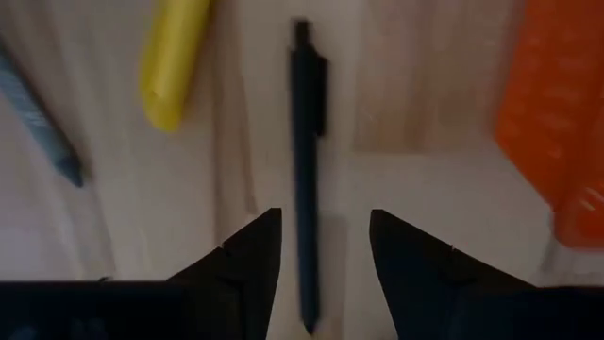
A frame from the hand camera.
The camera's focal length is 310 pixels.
If the yellow stick near (x=174, y=61) were slid sideways to the farther side edge of the photo, which edge would it reach, left or right? Answer: right
Which is nearer the right edge of the frame, the yellow stick near (x=174, y=61) or the dark pen near (x=304, y=142)? Answer: the dark pen
After a quarter turn clockwise of the image, which of the dark pen near (x=304, y=142) or the yellow stick near (x=174, y=61) lies closer to the right edge? Answer: the yellow stick
